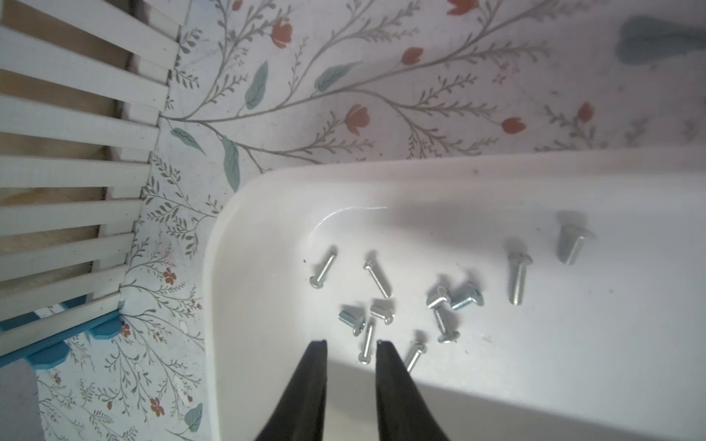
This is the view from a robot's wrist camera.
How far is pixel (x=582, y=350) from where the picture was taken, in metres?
0.118 m
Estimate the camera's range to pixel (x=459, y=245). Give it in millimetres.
131 mm
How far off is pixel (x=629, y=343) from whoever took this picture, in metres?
0.112 m
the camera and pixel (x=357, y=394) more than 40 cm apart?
no
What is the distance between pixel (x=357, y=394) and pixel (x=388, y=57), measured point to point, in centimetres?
19.6 cm
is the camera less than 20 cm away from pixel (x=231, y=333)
yes
